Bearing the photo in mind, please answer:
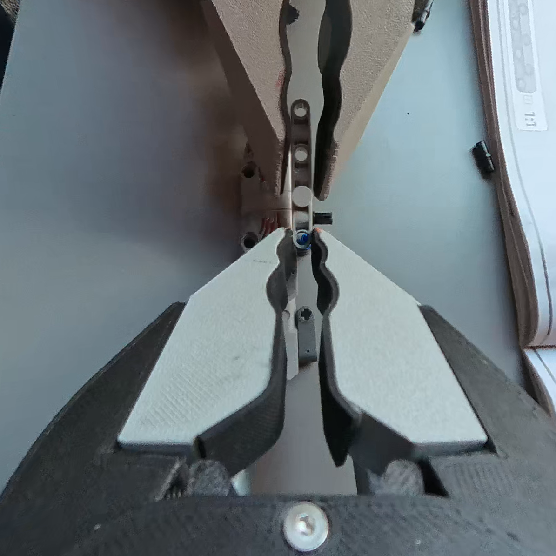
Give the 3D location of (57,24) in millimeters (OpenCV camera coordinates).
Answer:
(-104, -121, 184)

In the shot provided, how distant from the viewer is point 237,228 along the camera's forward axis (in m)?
0.171

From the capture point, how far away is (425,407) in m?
0.069

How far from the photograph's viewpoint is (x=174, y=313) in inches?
3.72

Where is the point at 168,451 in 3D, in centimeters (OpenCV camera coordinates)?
(-1.8, 2.9, 6.6)

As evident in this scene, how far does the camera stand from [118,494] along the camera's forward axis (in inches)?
2.35

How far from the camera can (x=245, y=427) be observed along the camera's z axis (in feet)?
0.226

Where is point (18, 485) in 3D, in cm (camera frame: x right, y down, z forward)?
(-4.0, 3.2, 6.2)

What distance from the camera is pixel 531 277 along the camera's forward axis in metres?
0.154

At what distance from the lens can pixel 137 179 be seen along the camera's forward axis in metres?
0.173

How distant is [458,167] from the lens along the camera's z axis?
0.176 metres

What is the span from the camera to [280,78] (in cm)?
11.6
